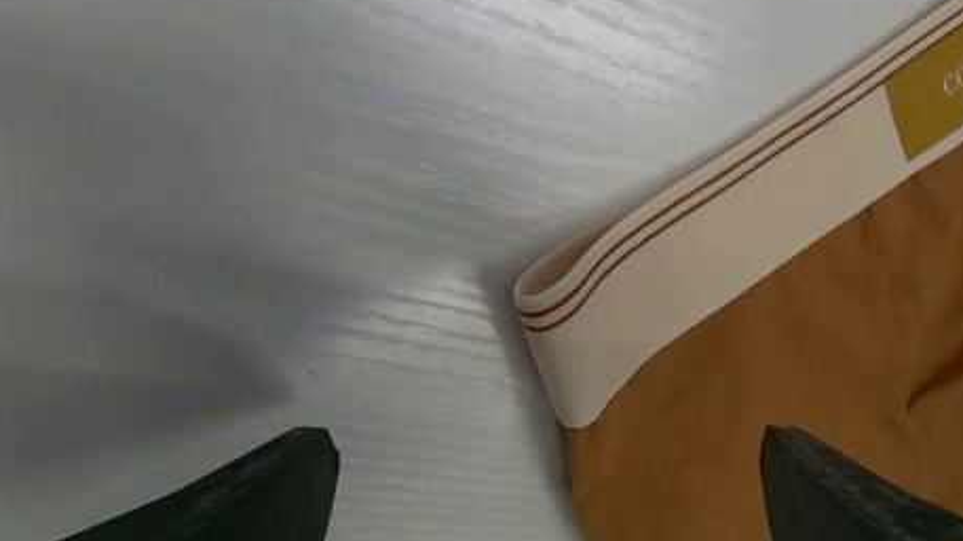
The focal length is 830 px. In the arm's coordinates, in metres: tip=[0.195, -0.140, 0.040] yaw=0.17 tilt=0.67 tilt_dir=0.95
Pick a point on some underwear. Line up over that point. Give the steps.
Underwear: pixel (959, 267)
Going straight down, the gripper lands at: (467, 365)
Offset right in the image: about 0.155 m
Offset up in the image: about -0.003 m
Image right, in the arm's axes = (cos(yaw), sin(yaw)) = (cos(0.17), sin(0.17)) = (0.986, 0.169)
Image up, in the arm's axes = (-sin(yaw), cos(yaw)) = (-0.169, 0.986)
Move = offset right * image right + offset up * image up = 0.155 * (0.986, 0.169) + (-0.003) * (-0.169, 0.986) = (0.153, 0.023) m
New position = tip + move = (0.195, -0.140) + (0.153, 0.023) = (0.348, -0.117) m
Distance to move = sqrt(0.153^2 + 0.023^2) = 0.155 m
Lined up before moving (within 0.02 m)? 0.155 >= 0.02, so no
